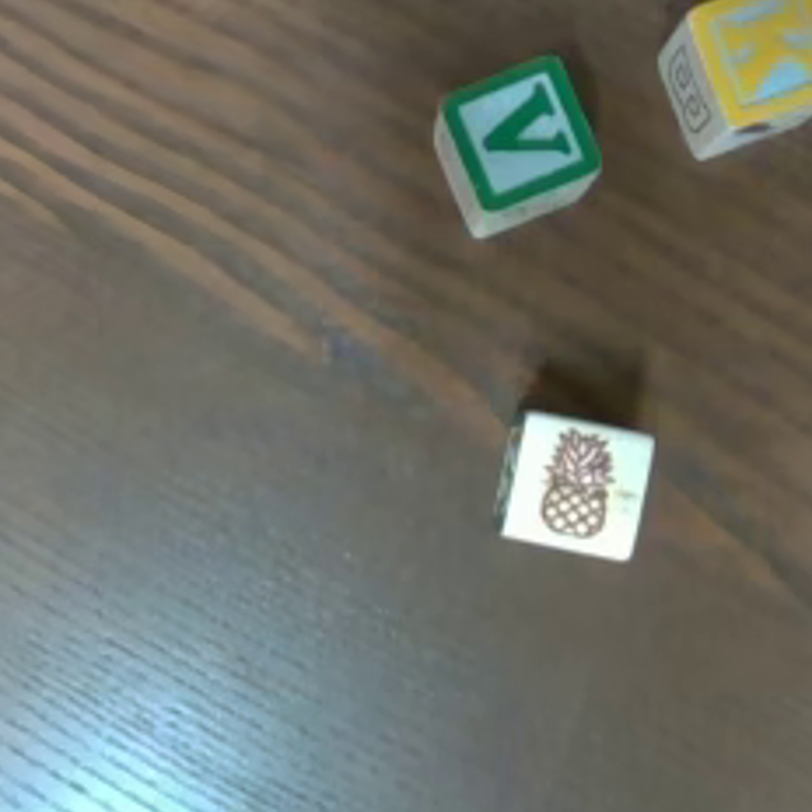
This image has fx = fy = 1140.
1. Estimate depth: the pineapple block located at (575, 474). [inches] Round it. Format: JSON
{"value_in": 10}
